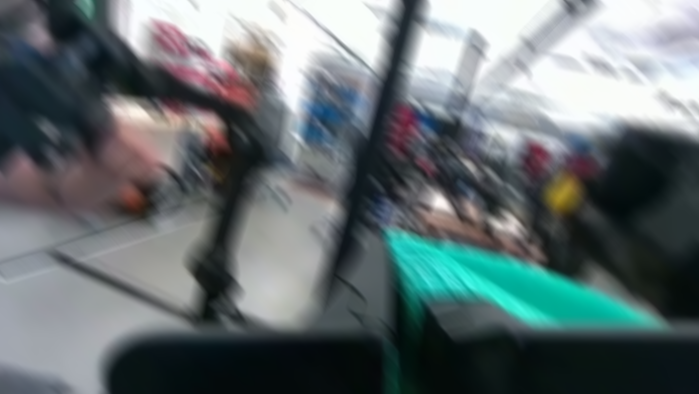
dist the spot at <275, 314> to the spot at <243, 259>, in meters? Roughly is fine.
0.7m
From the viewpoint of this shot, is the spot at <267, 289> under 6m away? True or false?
true
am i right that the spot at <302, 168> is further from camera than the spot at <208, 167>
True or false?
true
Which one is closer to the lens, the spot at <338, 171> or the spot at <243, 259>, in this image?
the spot at <243, 259>
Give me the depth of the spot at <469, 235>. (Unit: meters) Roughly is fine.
2.1m
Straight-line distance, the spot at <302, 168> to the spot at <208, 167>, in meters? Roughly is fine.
1.5m
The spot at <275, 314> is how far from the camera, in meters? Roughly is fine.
2.3m
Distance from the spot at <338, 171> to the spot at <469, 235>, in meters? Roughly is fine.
3.5m
